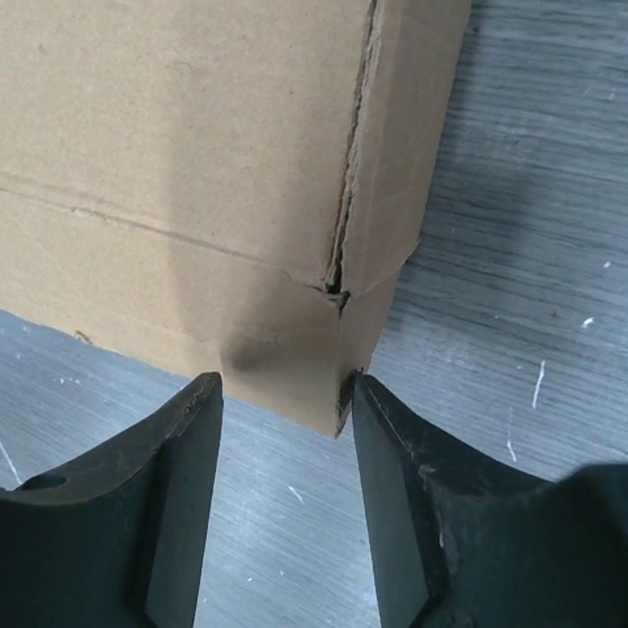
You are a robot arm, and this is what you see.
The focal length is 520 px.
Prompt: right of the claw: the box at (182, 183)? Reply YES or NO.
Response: NO.

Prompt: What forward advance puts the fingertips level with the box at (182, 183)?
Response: The box at (182, 183): 3 centimetres.

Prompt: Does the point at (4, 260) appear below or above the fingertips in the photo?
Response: In the photo, the point at (4, 260) is above the fingertips.

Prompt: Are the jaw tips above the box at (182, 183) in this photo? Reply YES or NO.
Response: NO.

